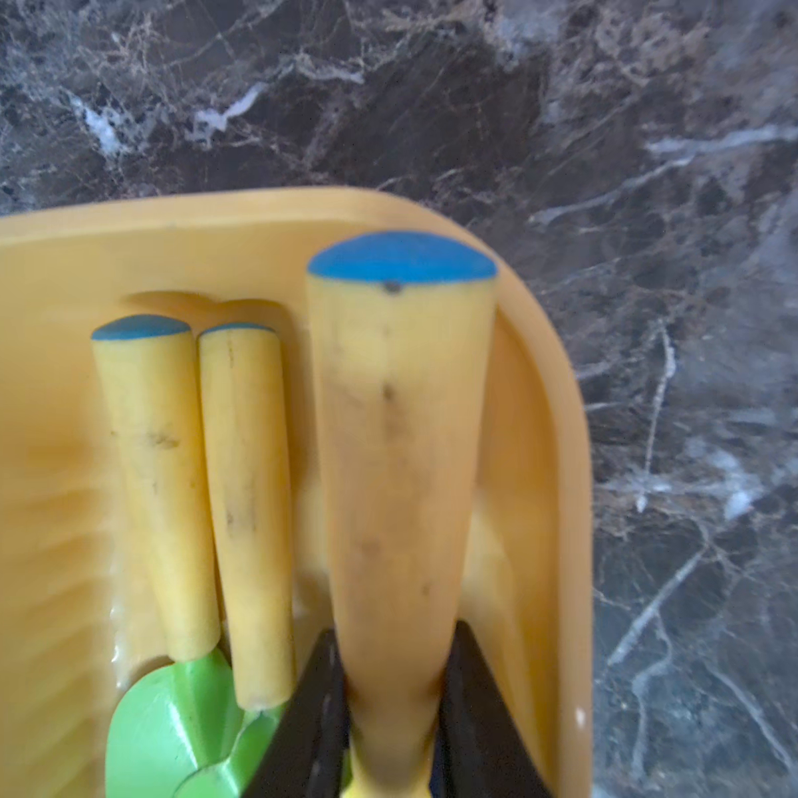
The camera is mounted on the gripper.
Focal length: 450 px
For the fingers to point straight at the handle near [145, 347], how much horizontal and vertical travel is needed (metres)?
left: 0.064 metres, then up: 0.046 metres

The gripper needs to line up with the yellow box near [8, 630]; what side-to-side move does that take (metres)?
left: 0.110 metres

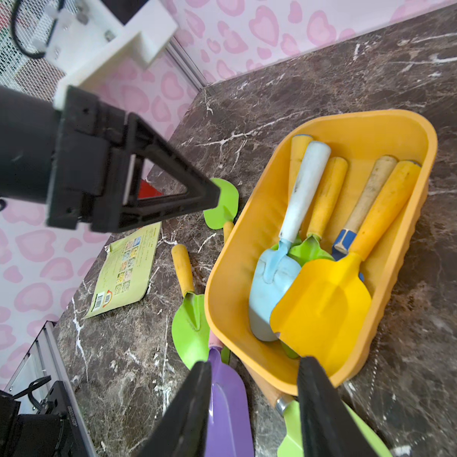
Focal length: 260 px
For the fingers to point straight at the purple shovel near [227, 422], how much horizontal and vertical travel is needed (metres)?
left: 0.021 metres, then down: 0.176 metres

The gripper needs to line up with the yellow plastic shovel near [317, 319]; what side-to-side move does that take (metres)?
right: 0.057 metres

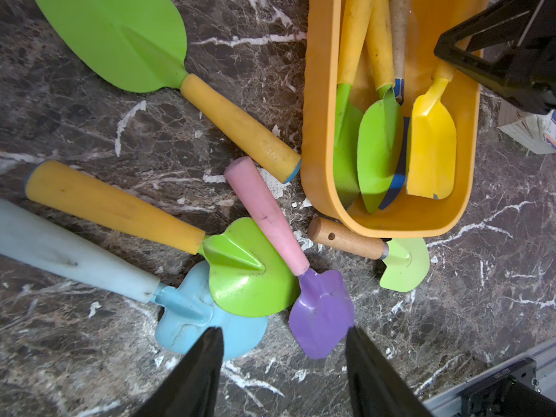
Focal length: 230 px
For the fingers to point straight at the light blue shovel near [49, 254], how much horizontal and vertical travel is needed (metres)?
left: 0.138 metres, then up: 0.003 metres

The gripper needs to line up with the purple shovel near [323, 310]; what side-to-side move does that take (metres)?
right: 0.036 metres

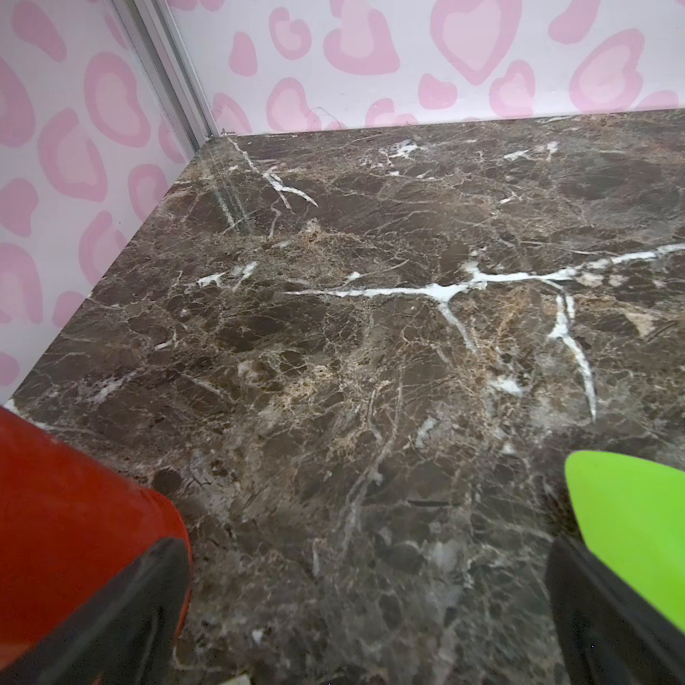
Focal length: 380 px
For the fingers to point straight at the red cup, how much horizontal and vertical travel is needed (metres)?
left: 0.090 metres, then up: 0.007 metres

